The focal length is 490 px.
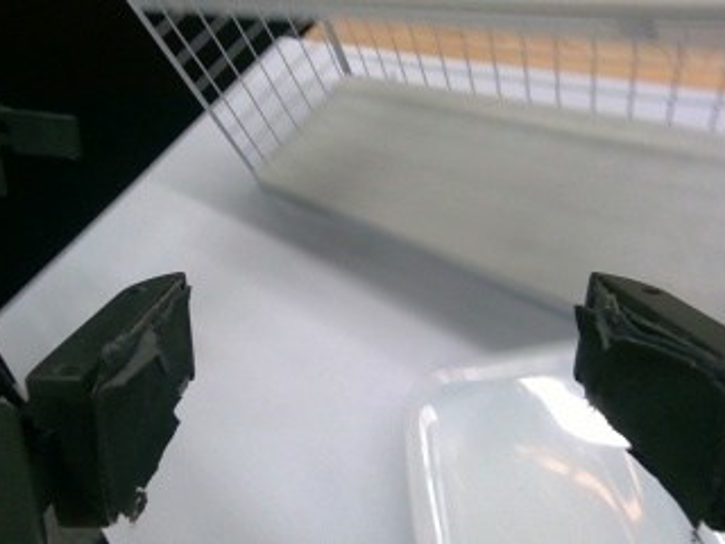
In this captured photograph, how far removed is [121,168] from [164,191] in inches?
14.84

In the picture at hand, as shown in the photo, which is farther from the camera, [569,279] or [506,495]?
[569,279]

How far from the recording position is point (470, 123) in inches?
15.99

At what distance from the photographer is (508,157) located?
372 millimetres

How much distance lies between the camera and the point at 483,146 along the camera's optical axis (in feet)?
1.270

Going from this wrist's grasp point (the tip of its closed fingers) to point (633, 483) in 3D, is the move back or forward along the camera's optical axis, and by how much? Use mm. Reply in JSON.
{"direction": "forward", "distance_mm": 130}

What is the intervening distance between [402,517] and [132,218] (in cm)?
42.3

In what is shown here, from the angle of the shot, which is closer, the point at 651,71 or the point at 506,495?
the point at 506,495

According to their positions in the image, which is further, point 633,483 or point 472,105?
point 472,105

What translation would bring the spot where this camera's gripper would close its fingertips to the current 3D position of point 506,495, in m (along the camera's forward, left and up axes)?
(0.123, -0.064, -0.099)

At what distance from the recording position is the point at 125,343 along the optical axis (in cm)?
7.0

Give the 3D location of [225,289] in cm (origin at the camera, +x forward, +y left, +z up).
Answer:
(42.2, 11.9, -1.5)

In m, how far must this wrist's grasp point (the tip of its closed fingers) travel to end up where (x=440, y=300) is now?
0.238

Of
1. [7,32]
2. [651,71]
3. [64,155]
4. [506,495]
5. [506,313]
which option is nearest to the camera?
[506,495]

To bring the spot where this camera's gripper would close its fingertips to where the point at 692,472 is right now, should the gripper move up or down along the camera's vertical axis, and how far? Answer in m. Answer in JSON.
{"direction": "down", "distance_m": 0.022}

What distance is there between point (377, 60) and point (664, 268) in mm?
358

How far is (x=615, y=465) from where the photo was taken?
24.7cm

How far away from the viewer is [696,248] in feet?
0.941

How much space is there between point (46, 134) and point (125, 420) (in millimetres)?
268

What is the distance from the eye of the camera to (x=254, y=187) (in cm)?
48.6

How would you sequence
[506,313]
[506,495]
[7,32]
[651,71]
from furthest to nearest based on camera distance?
[7,32] > [651,71] > [506,313] > [506,495]

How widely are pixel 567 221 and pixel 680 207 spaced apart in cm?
6.3

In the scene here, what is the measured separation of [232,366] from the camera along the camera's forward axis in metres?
0.375

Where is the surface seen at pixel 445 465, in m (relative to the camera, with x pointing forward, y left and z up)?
(0.224, -0.037, -0.088)

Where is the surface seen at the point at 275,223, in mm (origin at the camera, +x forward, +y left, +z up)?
(446, 80, 44)

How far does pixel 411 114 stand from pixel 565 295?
223 millimetres

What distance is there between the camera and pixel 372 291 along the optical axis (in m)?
0.368
